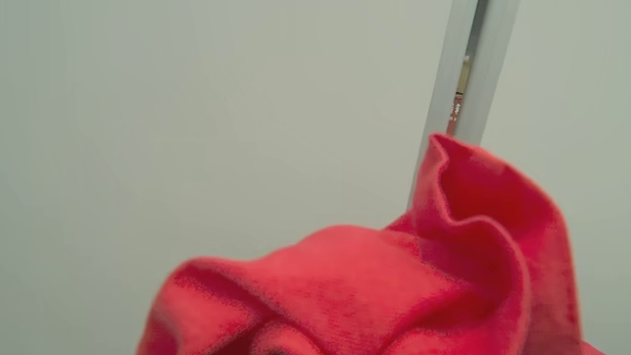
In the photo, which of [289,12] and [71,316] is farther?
[71,316]

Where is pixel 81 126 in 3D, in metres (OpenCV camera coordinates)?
(-0.275, -0.060, 0.586)

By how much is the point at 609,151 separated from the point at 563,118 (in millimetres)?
94

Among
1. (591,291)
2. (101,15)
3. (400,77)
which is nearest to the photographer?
(101,15)

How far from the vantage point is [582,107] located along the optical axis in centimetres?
64.6

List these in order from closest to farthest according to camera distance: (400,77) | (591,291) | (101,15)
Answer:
(101,15) → (400,77) → (591,291)

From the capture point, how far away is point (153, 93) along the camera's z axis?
1.920 feet

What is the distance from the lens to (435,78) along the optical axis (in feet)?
2.04

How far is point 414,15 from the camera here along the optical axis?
596mm

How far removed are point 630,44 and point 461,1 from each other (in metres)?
0.24

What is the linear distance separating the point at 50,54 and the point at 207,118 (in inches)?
7.15

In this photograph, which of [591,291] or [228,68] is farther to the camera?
[591,291]

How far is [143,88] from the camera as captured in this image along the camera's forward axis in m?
0.58

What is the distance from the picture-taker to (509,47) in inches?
24.20

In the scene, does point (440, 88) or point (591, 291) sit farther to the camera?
point (591, 291)

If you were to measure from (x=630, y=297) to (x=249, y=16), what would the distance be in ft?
2.37

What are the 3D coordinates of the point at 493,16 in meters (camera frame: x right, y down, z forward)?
(0.222, -0.200, 0.602)

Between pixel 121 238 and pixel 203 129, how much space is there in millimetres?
180

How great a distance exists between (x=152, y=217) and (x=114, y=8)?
248mm

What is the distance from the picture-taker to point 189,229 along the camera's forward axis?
63.5cm

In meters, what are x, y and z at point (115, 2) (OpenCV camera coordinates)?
(-0.218, -0.190, 0.550)

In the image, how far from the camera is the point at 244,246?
649 mm

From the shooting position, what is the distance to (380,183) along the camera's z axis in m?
0.65
